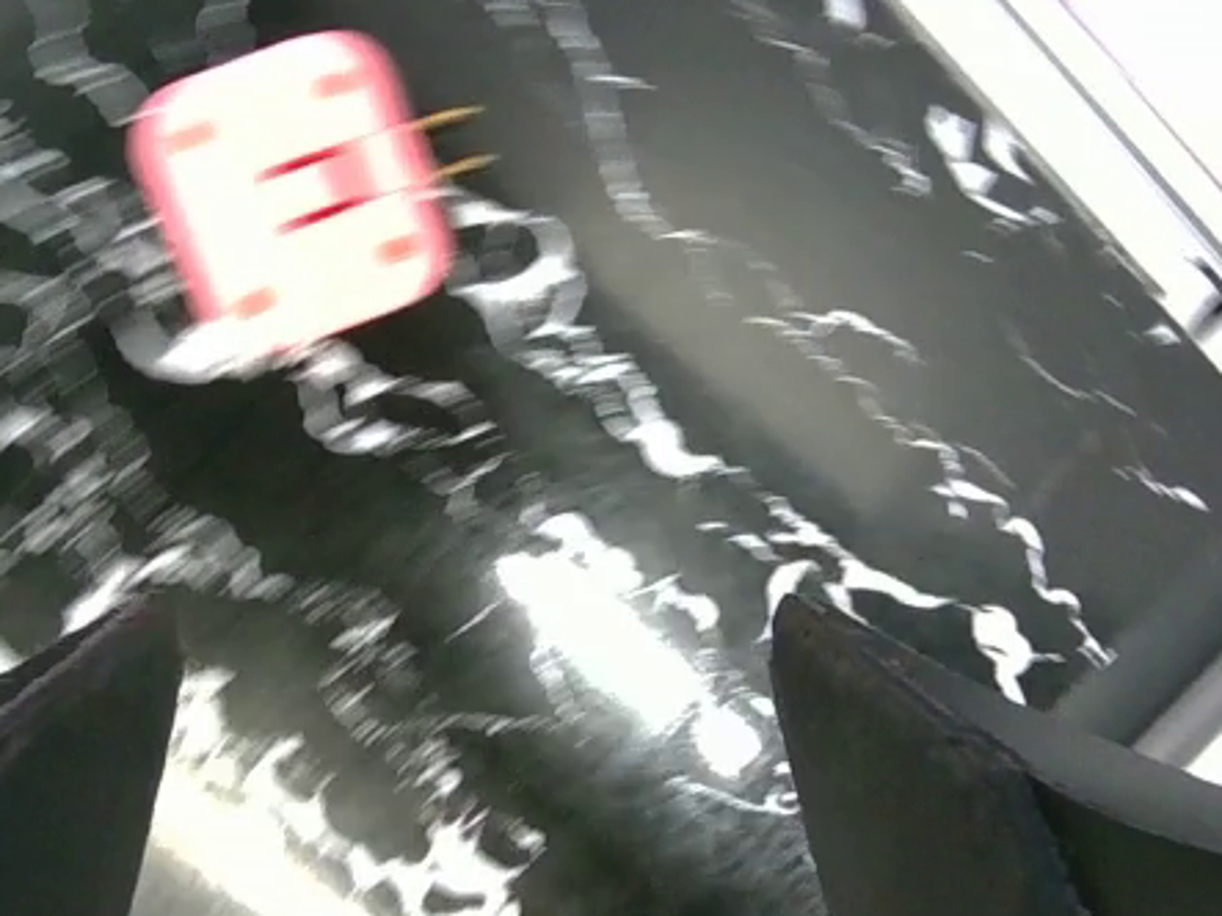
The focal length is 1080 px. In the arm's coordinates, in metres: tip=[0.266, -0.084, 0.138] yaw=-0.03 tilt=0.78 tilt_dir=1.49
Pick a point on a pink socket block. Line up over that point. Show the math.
Pink socket block: pixel (282, 161)
Where the gripper would land: (450, 511)
Gap right in the picture: about -0.039 m
Gap up in the picture: about 0.084 m
Picture right, in the arm's axes = (cos(yaw), sin(yaw)) = (cos(-0.03), sin(-0.03)) = (1.000, -0.030)
Picture up, in the arm's axes = (-sin(yaw), cos(yaw)) = (0.030, 1.000)
Move = gap right * picture right + gap up * picture up = -0.039 * (1.000, -0.030) + 0.084 * (0.030, 1.000) = (-0.036, 0.085) m
New position = tip + move = (0.266, -0.084) + (-0.036, 0.085) = (0.230, 0.001) m
Distance to move = sqrt((-0.036)^2 + 0.085^2) = 0.092 m
Lined up before the move (within 0.02 m)? 0.092 >= 0.02, so no
